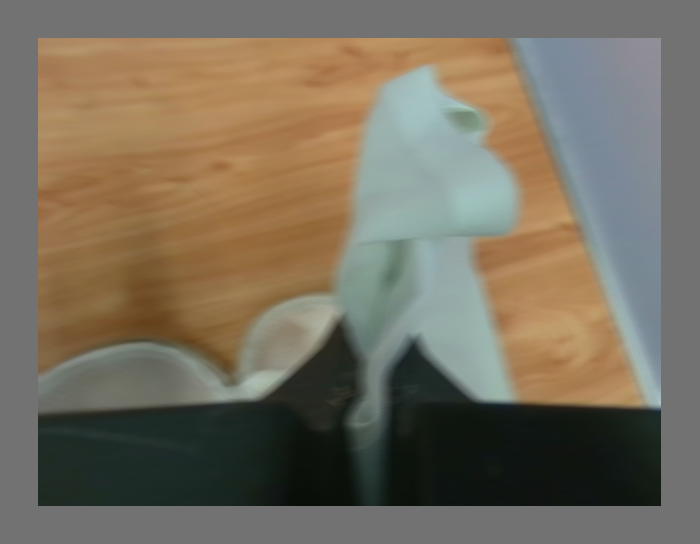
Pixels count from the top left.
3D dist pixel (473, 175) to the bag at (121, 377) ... 11.3 inches
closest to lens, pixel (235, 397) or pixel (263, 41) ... pixel (235, 397)
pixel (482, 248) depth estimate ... 14.4 inches
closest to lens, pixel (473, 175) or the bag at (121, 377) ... pixel (473, 175)
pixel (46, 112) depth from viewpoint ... 13.1 inches
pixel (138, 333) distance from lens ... 12.5 inches
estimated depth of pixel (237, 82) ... 14.1 inches
